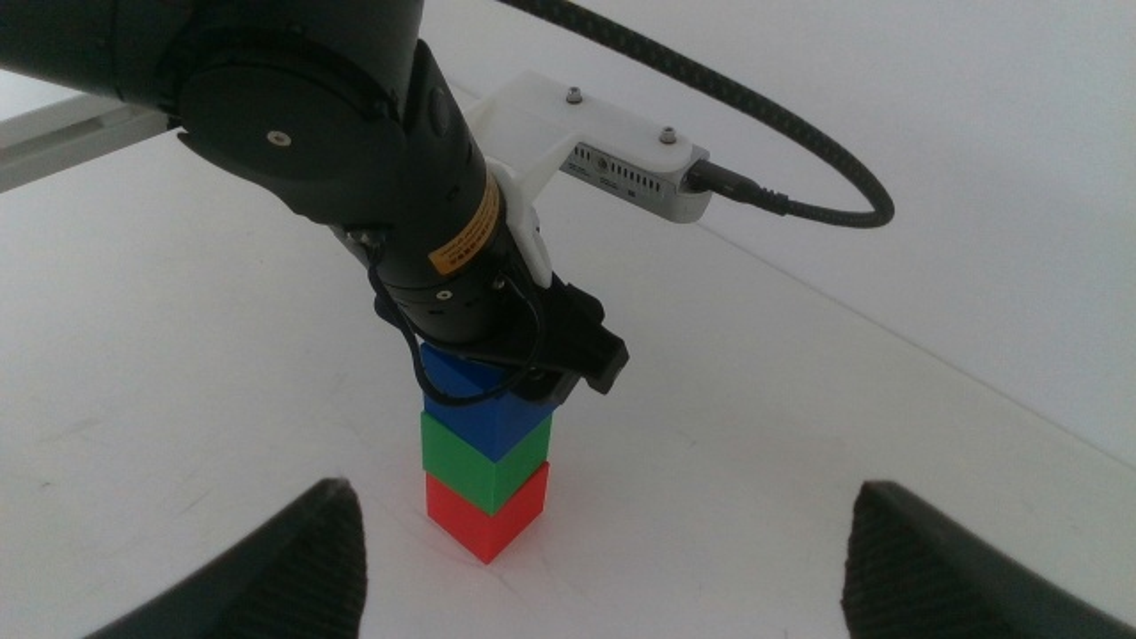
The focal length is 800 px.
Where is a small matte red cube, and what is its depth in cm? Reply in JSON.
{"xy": [483, 533], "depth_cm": 45.8}
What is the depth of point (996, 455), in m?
0.580
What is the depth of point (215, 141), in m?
0.198
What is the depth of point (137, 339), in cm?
56.9
